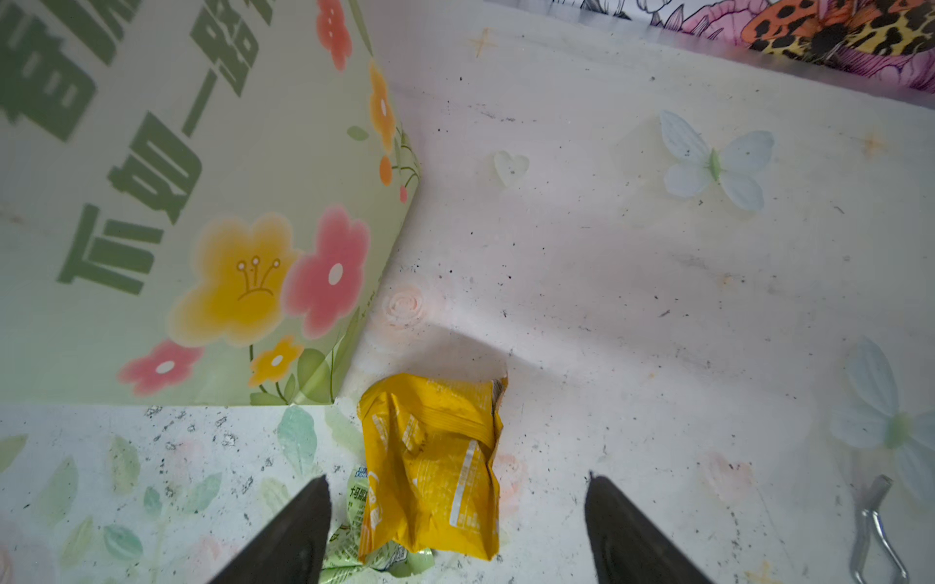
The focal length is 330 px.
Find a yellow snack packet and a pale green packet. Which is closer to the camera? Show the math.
Yellow snack packet: pixel (433, 424), depth ≈ 20.2 cm
Pale green packet: pixel (391, 558), depth ≈ 22.6 cm
Depths: 20.2 < 22.6
Closer: yellow snack packet
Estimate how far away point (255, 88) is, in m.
0.122
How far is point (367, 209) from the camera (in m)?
0.216
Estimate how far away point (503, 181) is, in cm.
30.4
